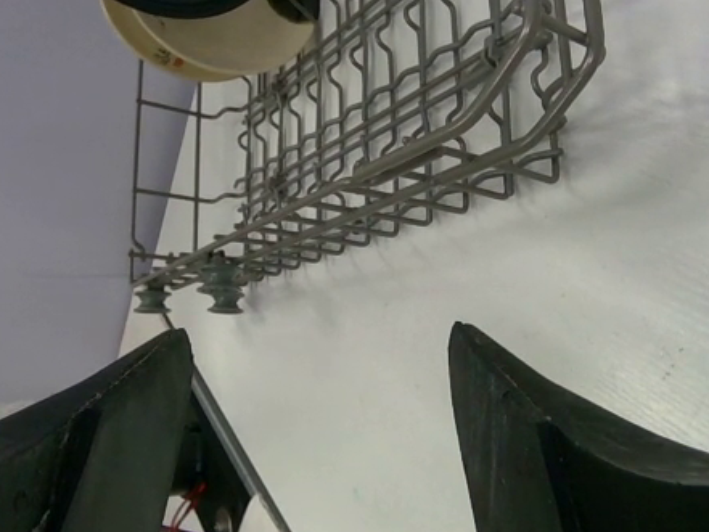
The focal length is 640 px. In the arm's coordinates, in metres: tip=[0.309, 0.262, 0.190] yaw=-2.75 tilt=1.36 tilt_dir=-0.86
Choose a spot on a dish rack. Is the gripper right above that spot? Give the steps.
Dish rack: at (455, 50)
Spot straight below the gripper: (686, 379)
Gap right in the picture ≈ -0.087 m
Gap up in the picture ≈ 0.190 m
Picture right, in the arm's axes = (cos(yaw), sin(yaw)) = (cos(-2.75), sin(-2.75)) = (-0.924, -0.382)
Picture up, in the arm's axes = (-sin(yaw), cos(yaw)) = (0.382, -0.924)
Move = gap right × picture right + gap up × picture up = -0.087 × (-0.924, -0.382) + 0.190 × (0.382, -0.924) = (0.153, -0.142) m
Goal = tip + move = (0.309, 0.262) + (0.153, -0.142) = (0.462, 0.120) m
Distance to move = √(0.153² + (-0.142)²) = 0.209 m
Lined up (within 0.02 m)? 0.209 ≥ 0.02, so no
